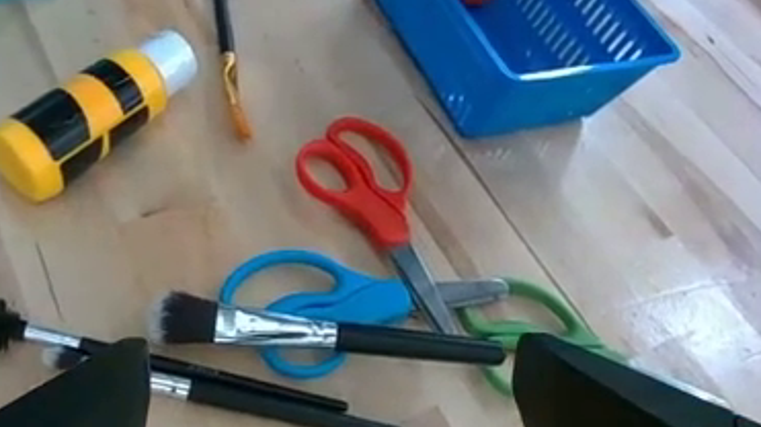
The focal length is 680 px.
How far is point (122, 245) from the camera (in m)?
0.278
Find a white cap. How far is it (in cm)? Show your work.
Pixel: (169, 50)
Opposite edges: (156, 33), (188, 83)
Span in pixels = √((188 − 156)² + (83 − 33)²) = 59 px
Real span ≈ 2.7 cm
Depth = focal length × real span / span in pixels = 680 × 2.7 / 59 = 31.1 cm
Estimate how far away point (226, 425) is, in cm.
24.8
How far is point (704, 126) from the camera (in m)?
0.404
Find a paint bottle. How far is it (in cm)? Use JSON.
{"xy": [64, 132], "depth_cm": 26.6}
